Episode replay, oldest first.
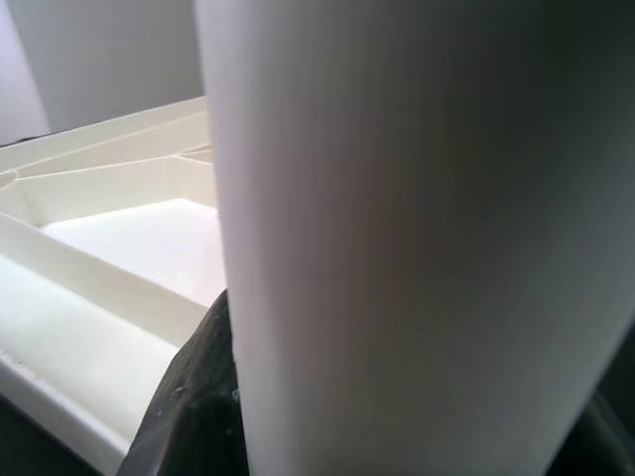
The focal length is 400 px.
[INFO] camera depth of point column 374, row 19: 0.04 m.
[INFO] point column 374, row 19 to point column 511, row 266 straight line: 0.03 m.
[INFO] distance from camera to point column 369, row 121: 0.05 m.
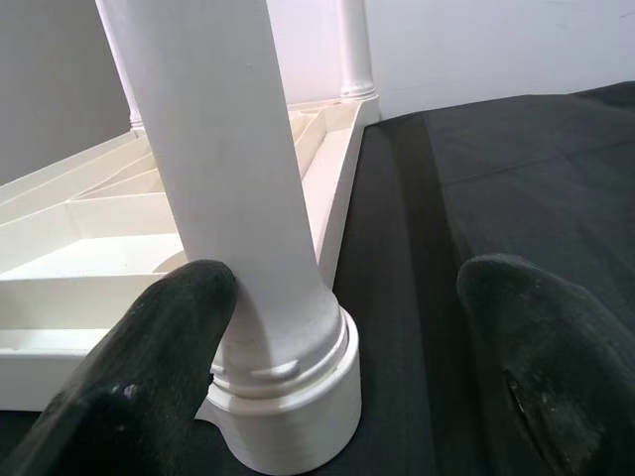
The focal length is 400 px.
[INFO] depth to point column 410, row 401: 0.13 m.
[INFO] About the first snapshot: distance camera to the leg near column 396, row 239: 0.05 m.
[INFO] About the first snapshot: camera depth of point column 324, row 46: 0.04 m.
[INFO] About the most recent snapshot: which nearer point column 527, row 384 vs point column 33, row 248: Point column 527, row 384.
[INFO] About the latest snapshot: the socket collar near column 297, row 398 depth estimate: 0.11 m.
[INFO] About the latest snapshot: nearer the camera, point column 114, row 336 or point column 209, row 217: Point column 114, row 336.
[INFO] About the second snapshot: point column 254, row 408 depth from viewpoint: 0.11 m.
